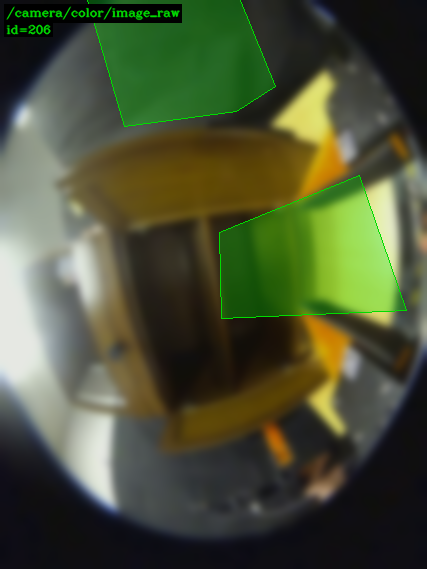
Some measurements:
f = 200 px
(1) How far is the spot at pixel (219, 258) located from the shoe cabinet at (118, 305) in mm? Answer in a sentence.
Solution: The real-world distance between the spot at pixel (219, 258) and the shoe cabinet at (118, 305) is approximately 475 millimeters.
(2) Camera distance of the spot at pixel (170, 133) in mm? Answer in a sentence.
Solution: Relative to the camera, the spot at pixel (170, 133) sits at a depth of 114 millimeters.
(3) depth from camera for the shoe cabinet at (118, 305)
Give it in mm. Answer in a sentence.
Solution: Judging by eye, the shoe cabinet at (118, 305) is 361 millimeters from the camera.
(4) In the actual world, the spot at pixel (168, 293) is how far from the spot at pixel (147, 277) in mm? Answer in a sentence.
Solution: A string stretched from the spot at pixel (168, 293) to the spot at pixel (147, 277) would measure 108 millimeters.
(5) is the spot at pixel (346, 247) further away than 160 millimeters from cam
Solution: yes
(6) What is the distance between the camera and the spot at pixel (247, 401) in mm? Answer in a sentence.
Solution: The spot at pixel (247, 401) has a depth from the camera of 477 millimeters.
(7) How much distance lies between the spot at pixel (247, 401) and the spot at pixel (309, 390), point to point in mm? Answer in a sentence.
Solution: The distance of the spot at pixel (247, 401) from the spot at pixel (309, 390) is about 211 millimeters.
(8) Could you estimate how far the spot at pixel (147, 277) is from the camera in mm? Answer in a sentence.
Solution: In camera coordinates, the spot at pixel (147, 277) has a depth of 667 millimeters.
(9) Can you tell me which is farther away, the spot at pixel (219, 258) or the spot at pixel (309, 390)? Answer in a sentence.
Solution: Between the spot at pixel (219, 258) and the spot at pixel (309, 390), the more distant from the lens is the spot at pixel (219, 258).
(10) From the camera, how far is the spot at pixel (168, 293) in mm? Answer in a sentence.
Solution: Along the camera's viewing axis, the spot at pixel (168, 293) is 702 millimeters out.
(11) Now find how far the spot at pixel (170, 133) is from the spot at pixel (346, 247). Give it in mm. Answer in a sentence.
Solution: Going straight from the spot at pixel (346, 247) to the spot at pixel (170, 133) covers 474 millimeters.
